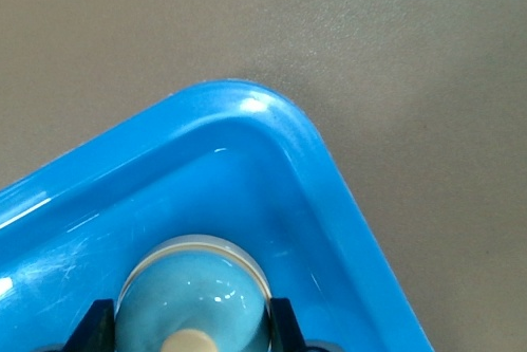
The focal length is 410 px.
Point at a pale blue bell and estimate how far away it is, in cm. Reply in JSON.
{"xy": [189, 330], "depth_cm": 12.5}
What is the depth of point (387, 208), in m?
0.17
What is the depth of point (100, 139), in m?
0.14
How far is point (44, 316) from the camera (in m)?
0.17
